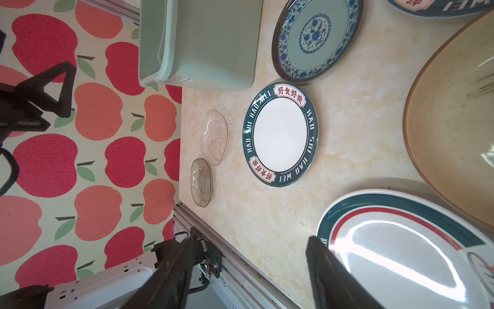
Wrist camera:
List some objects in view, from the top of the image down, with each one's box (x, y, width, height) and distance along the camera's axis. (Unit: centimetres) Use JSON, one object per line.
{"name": "blue floral plate", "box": [272, 0, 91, 83], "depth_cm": 28.5}
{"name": "light green plastic bin", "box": [139, 0, 123, 90], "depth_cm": 30.4}
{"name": "white oval plate", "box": [242, 82, 76, 105], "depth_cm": 33.5}
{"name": "white plate green rim", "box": [242, 82, 77, 105], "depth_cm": 33.8}
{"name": "clear glass dish", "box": [201, 109, 30, 57], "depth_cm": 50.6}
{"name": "clear glass dish", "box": [190, 158, 23, 49], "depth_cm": 56.1}
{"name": "white oval plate", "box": [317, 189, 177, 120], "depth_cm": 19.6}

